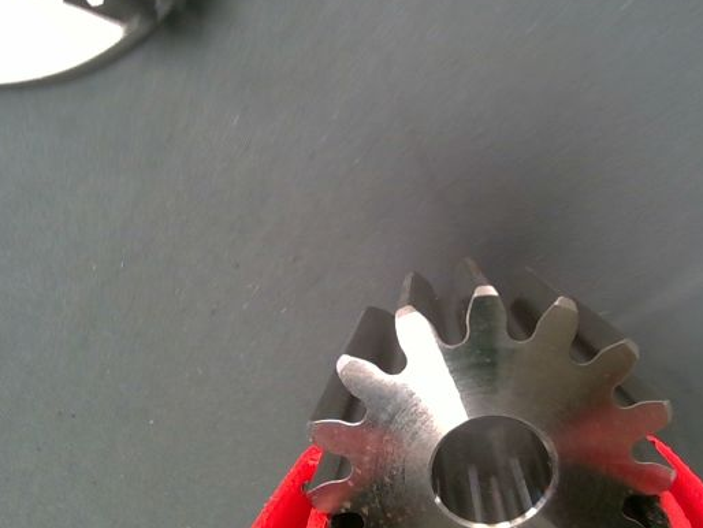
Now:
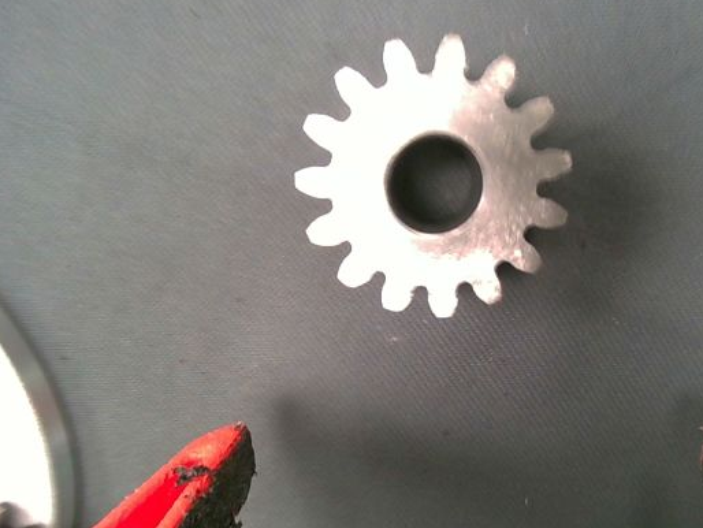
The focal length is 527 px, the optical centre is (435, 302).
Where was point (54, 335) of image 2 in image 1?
out of view
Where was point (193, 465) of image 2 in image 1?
on the gripper
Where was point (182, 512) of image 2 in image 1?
on the gripper
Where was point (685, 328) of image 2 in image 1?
out of view
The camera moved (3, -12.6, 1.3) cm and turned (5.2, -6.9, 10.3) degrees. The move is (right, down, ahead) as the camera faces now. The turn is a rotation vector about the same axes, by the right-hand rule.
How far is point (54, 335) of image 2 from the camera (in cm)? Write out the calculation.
In image 1: out of view, so can't triangulate
Depth by eye ≈ 11.5 cm
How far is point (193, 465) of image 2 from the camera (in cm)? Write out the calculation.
In image 1: it moves with the camera, so can't triangulate
Depth by eye ≈ 8.1 cm
